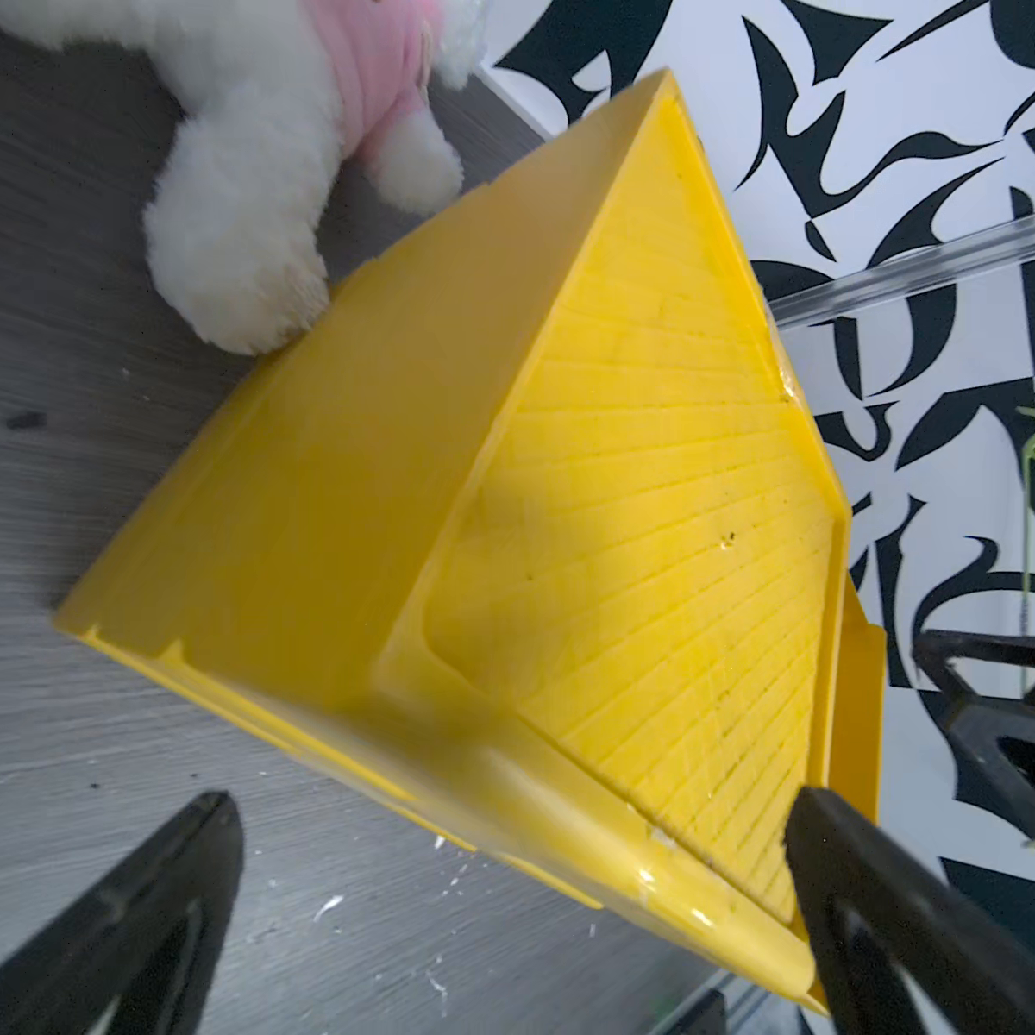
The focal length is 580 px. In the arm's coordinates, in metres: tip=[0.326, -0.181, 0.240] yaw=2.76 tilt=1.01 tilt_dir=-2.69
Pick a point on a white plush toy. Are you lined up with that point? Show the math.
White plush toy: at (296, 80)
Where the gripper would land if it went straight down: (118, 704)
Offset right in the image ≈ 0.019 m
Offset up in the image ≈ 0.251 m
Image right, in the arm's axes = (cos(yaw), sin(yaw)) = (cos(2.76), sin(2.76)) = (-0.928, 0.372)
Image up, in the arm's axes = (-sin(yaw), cos(yaw)) = (-0.372, -0.928)
Move = offset right · image right + offset up · image up = 0.019 · (-0.928, 0.372) + 0.251 · (-0.372, -0.928) = (-0.111, -0.226) m
New position = tip + move = (0.326, -0.181) + (-0.111, -0.226) = (0.215, -0.407) m
Length of the move = √((-0.111)² + (-0.226)²) = 0.252 m
Lined up (within 0.02 m)? 0.252 ≥ 0.02, so no
